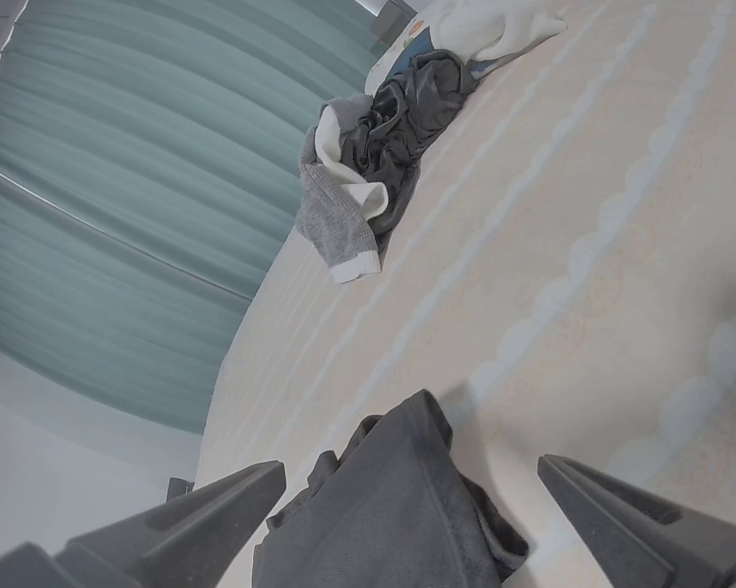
1. distance pixel column 361, row 89 and pixel column 355, row 212
Use cm. Just the number.
137.8
2. How far away does pixel column 548, row 196 sit from the point where this was shot, in cm? Just the number.
14.4
3. how far apart pixel column 449, row 292 and pixel column 320, row 186
Use cm. Just the number.
18.6
4. Am I right that pixel column 237, row 433 is closer to the camera than pixel column 449, row 292, or not? Return a boolean.
false
5. Depth estimate for pixel column 361, row 89, please. Use cm. Just the number.
126.9
6. Compare pixel column 574, row 119 with pixel column 355, row 212: which one is closer to the camera?
pixel column 574, row 119
7. Say the depth of pixel column 320, row 186. Use cm. Just the number.
28.6
